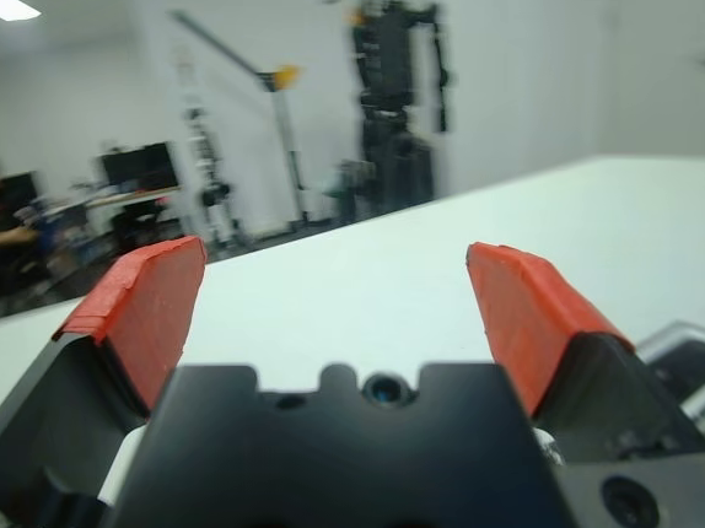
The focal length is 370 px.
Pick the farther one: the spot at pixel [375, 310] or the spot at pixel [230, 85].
the spot at pixel [230, 85]
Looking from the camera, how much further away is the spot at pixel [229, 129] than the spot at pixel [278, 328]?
2.59 m
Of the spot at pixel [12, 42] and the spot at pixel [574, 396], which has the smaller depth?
the spot at pixel [574, 396]
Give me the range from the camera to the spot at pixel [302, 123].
3.05 m
